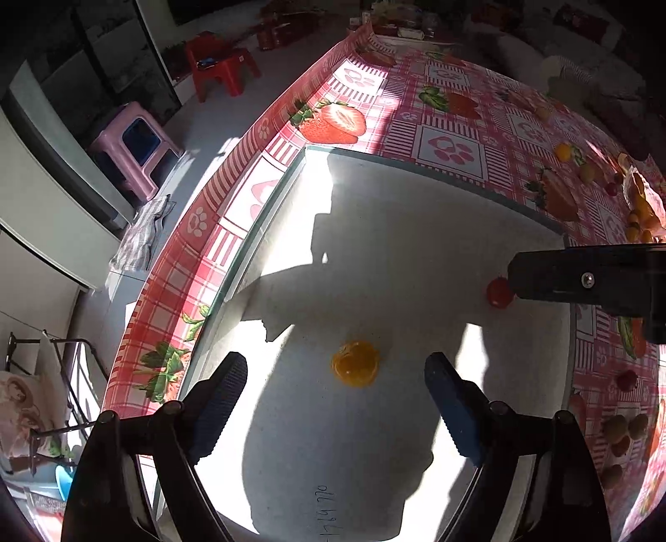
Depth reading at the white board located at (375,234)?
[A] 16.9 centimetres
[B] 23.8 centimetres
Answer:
A
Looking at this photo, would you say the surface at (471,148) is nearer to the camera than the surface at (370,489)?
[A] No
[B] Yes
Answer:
A
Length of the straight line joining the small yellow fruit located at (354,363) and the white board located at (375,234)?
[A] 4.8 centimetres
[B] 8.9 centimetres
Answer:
B
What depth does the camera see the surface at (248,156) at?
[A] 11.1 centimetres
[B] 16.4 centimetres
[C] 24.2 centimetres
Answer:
B
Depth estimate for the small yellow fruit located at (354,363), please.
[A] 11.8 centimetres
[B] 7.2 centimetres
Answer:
A
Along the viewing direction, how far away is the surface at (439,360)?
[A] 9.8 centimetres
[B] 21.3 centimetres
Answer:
A
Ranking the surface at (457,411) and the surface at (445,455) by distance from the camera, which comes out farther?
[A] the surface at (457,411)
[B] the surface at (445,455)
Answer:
B
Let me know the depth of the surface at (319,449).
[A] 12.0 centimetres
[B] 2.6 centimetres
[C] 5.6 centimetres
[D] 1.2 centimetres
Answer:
A
